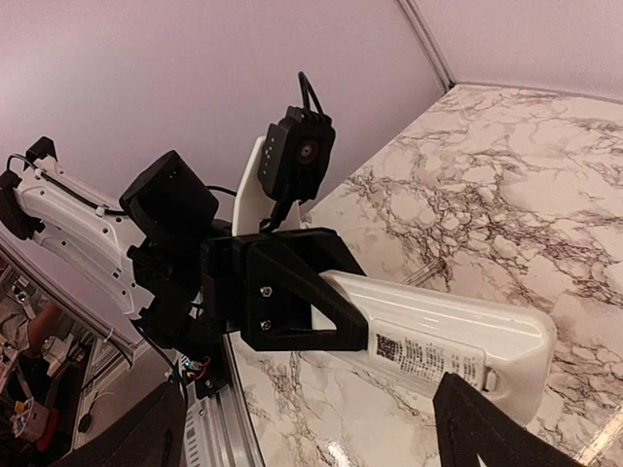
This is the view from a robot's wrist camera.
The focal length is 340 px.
- What is the distance between the camera and pixel <572, 307>? In cm, please.
- 23.9 centimetres
- What's the range from the camera to pixel <234, 274>? In cm, please.
- 19.6 centimetres
- I want to know how far pixel <313, 64> is from the camera. In cm, please.
- 63.8 centimetres
